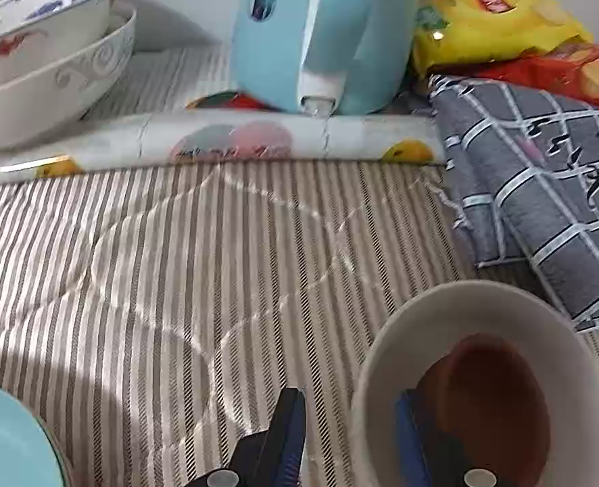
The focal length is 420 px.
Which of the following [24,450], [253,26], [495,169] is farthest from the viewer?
[253,26]

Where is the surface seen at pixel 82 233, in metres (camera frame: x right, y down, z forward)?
(-0.137, -0.010, 0.237)

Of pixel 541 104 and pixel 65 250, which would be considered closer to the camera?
pixel 65 250

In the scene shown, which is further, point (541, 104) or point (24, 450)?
point (541, 104)

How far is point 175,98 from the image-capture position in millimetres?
326

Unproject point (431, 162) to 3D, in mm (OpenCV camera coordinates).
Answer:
(95, -61, 290)

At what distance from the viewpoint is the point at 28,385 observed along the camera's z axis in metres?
0.18

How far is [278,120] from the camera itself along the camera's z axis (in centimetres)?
27.0

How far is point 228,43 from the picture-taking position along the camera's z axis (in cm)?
39.6

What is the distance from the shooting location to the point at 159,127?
0.857 feet

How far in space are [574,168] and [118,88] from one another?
1.246 feet

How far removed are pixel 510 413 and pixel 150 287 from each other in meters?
0.19

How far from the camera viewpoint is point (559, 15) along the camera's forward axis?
288 mm

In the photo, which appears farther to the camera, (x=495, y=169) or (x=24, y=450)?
(x=495, y=169)

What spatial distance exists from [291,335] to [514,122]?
0.20m

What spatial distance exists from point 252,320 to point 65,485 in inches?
4.90

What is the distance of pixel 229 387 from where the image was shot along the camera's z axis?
0.19m

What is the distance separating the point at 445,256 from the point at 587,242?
9.1 cm

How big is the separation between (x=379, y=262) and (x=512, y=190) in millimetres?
91

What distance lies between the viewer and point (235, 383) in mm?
191

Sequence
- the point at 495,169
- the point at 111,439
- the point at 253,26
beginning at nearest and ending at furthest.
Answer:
the point at 111,439
the point at 495,169
the point at 253,26

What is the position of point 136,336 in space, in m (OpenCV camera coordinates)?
(-0.086, 0.045, 0.200)

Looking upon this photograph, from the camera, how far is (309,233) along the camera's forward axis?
0.25 m
